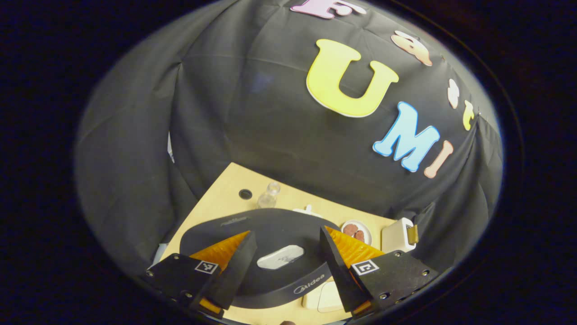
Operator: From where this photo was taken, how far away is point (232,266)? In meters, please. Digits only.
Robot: 0.072
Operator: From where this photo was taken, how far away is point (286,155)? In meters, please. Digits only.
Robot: 0.650
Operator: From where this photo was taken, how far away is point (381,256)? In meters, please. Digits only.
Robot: 0.068
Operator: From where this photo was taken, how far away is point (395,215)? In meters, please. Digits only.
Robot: 0.821
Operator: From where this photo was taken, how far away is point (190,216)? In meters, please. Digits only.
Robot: 0.415
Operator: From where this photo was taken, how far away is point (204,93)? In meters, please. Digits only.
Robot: 0.476
